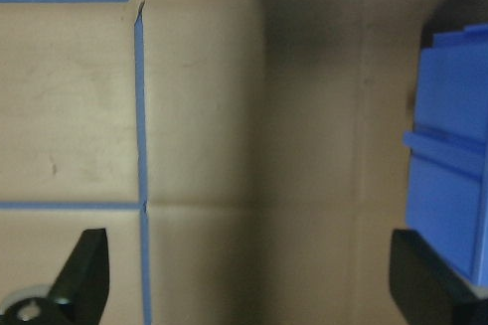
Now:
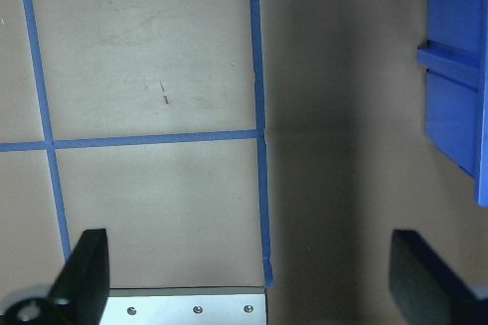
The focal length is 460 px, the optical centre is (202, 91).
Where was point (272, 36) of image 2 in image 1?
[155, 117]
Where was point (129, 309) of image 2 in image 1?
out of view
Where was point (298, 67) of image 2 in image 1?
[178, 147]
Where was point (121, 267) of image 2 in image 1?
hidden
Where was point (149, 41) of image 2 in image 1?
[40, 114]
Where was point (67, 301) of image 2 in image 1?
on the gripper
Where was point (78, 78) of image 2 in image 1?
out of view
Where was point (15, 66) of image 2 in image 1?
out of view
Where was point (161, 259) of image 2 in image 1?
hidden
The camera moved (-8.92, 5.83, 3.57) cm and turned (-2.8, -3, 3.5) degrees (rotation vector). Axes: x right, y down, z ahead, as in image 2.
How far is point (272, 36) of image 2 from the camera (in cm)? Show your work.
Same point in image 1: (155, 117)
Lens distortion: small
Corrected for the turn = (155, 117) rotated by (2.8, 3, -3.5) degrees = (180, 97)
Parallax in x = 180 − 272 = -92 px
Pixels from centre = 180 − 202 = -22 px
Depth = (focal length × move right − pixels from centre × move ahead) / parallax = (460 × (-8.92) − (-22) × 3.57) / (-92) = (-4103.2 − (-78.54)) / (-92) = -4024.66 / (-92) = 43.7 cm
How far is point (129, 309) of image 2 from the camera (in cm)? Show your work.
Same point in image 1: out of view, so can't triangulate
Depth by eye ≈ 51.2 cm
